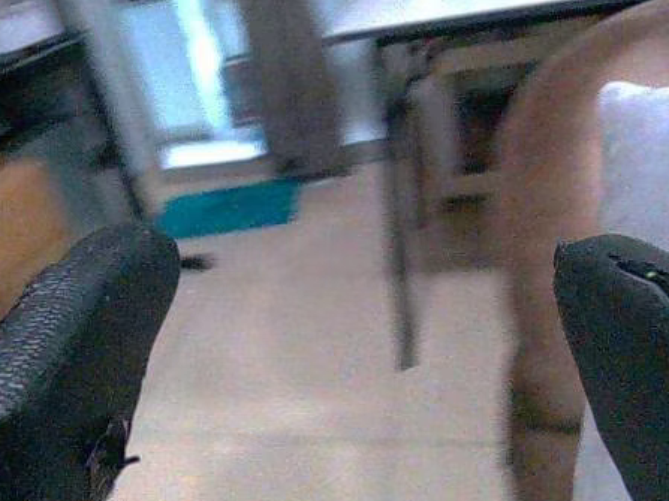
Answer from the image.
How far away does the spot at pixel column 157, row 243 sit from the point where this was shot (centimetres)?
8.7 cm

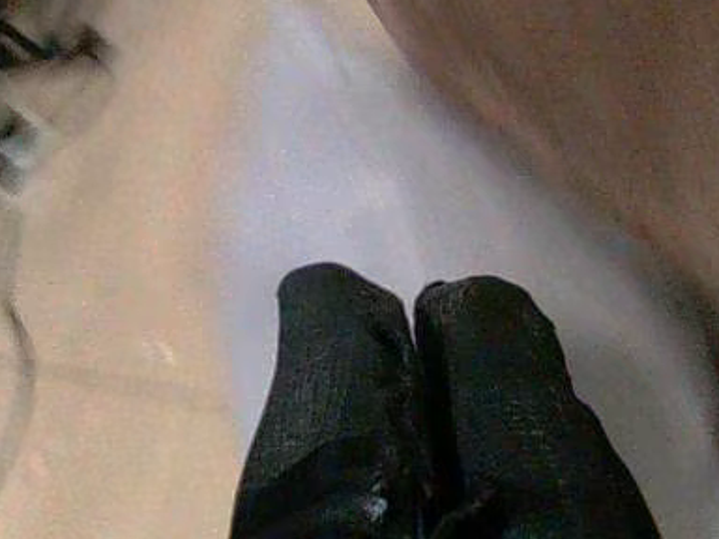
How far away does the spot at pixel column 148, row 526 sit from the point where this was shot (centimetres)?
72.5 cm

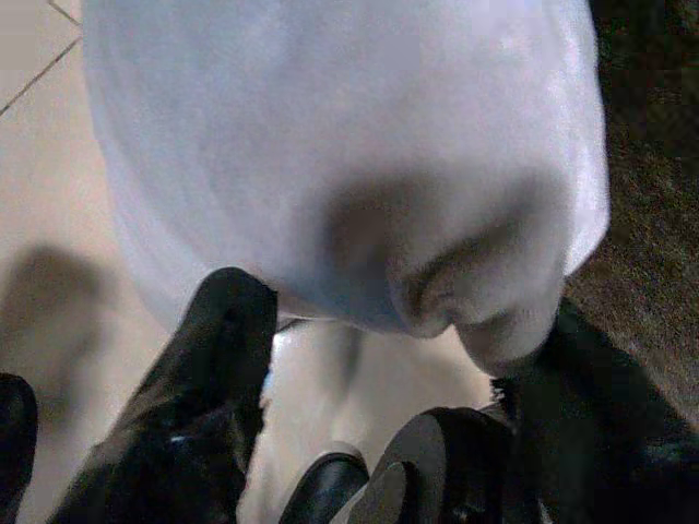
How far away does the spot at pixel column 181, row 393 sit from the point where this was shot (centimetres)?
6.0 cm

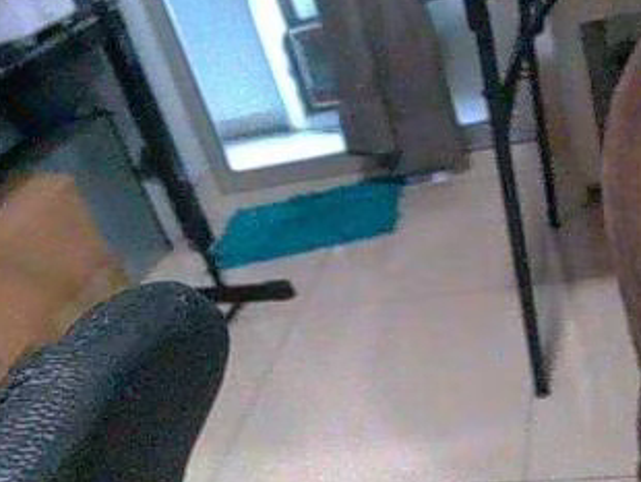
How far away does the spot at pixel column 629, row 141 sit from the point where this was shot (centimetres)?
72.8 cm

